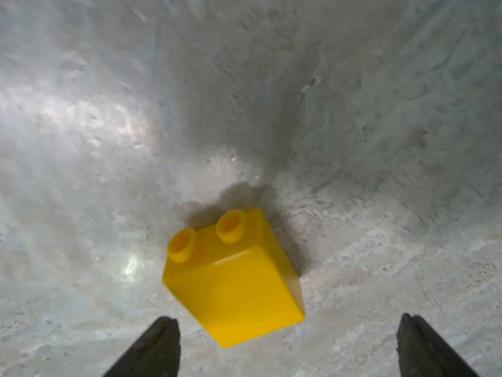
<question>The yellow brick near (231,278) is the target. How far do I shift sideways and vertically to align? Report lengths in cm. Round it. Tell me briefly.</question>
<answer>Correction is 2cm to the left and 2cm up.</answer>
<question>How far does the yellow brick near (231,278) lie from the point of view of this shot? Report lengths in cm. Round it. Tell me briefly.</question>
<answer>Depth: 9cm.</answer>
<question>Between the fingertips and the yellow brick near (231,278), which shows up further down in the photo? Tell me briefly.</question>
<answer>The fingertips are further down in the photo.</answer>
